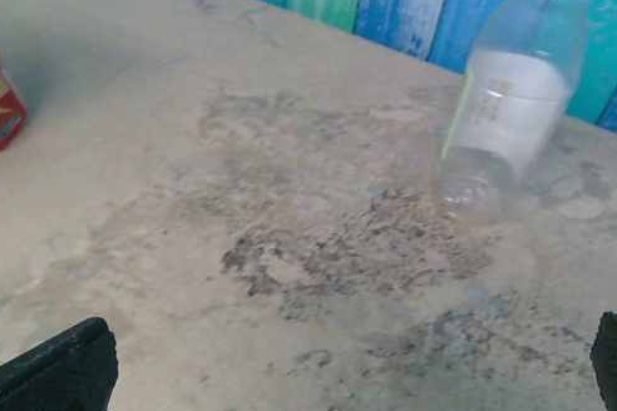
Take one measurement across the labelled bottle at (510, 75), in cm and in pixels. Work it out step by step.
Real size ≈ 6.6 cm
Edges: (468, 61), (571, 95)
Apparent size = √((571 - 468)² + (95 - 61)²) = 108 px
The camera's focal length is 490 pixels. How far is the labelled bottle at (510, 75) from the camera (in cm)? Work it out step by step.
Distance = focal length × real size / apparent size = 490 × 6.6 / 108 = 29.9 cm
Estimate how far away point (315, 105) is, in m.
0.46
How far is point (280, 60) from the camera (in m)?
0.50
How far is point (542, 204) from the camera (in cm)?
40.1
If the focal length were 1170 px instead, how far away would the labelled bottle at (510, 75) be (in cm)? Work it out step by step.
Distance = focal length × real size / apparent size = 1170 × 6.6 / 108 = 71.5 cm
